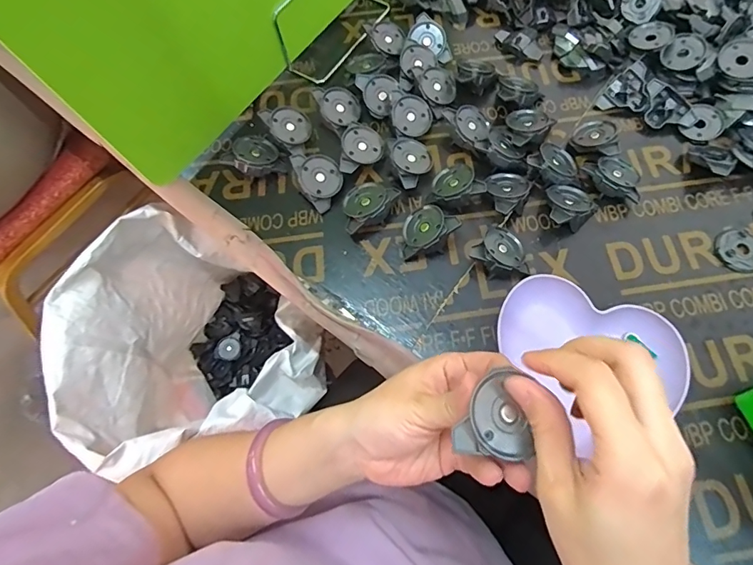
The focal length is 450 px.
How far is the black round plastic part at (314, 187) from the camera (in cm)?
45.5
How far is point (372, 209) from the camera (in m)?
0.429
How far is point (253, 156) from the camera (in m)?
0.460
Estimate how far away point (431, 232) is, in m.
0.414
